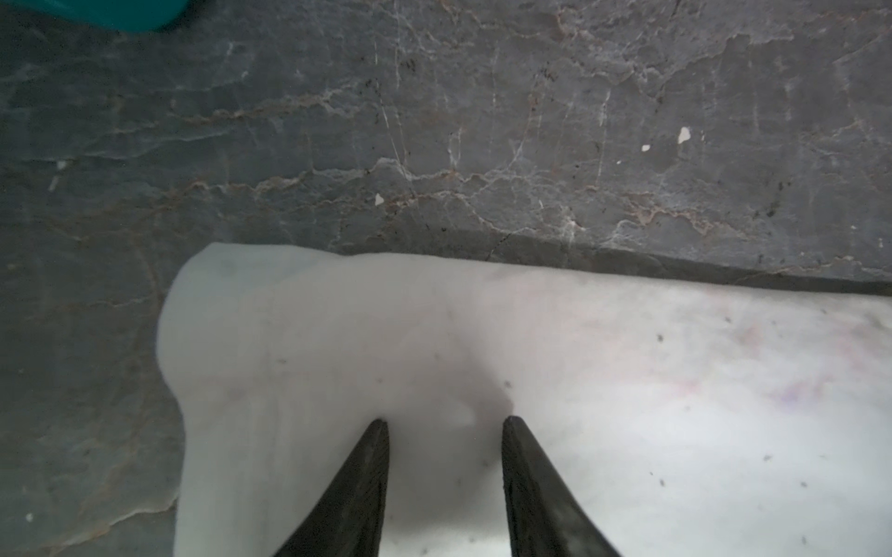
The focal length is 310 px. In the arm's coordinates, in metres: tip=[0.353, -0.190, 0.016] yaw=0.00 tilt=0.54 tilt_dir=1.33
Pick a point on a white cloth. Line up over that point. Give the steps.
White cloth: at (701, 401)
Going straight down, the gripper lands at: (441, 446)
Offset right in the image: about 0.086 m
Offset up in the image: about 0.010 m
Image right, in the arm's axes = (cos(yaw), sin(yaw)) = (cos(0.00), sin(0.00)) = (1.000, 0.000)
Image up, in the arm's axes = (-sin(yaw), cos(yaw)) = (0.000, 1.000)
Move = offset right * image right + offset up * image up = 0.086 * (1.000, 0.000) + 0.010 * (0.000, 1.000) = (0.086, 0.010) m
New position = tip + move = (0.353, -0.190) + (0.086, 0.010) = (0.439, -0.180) m
Distance to move = sqrt(0.086^2 + 0.010^2) = 0.087 m
Lined up before moving (within 0.02 m)? 0.087 >= 0.02, so no
